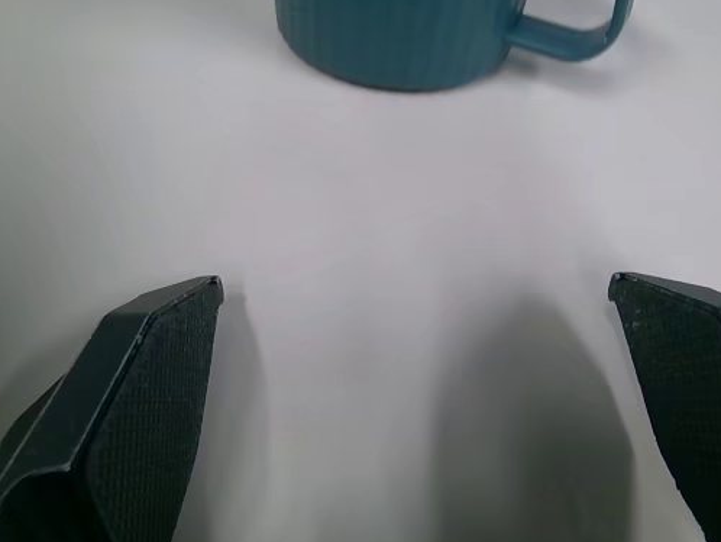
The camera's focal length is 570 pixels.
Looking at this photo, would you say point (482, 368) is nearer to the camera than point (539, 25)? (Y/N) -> Y
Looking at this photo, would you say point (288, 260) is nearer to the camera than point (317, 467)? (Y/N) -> N
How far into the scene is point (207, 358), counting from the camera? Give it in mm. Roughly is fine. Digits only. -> 94
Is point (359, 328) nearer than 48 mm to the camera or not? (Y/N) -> N
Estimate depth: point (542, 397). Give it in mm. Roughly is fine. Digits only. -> 104
